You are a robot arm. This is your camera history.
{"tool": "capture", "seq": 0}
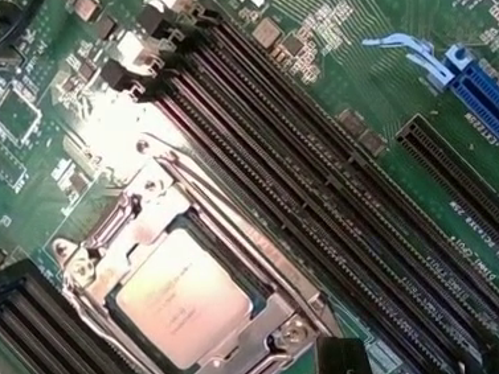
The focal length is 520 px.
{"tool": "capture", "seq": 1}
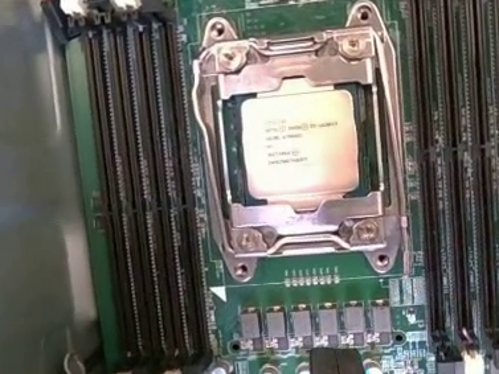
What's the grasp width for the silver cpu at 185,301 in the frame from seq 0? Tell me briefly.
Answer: The silver cpu at 185,301 in the frame from seq 0: about 0.039 metres.
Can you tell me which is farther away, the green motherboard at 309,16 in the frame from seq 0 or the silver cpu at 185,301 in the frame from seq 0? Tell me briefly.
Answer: It would be the silver cpu.
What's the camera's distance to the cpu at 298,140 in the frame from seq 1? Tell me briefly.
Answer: About 0.195 metres from the camera.
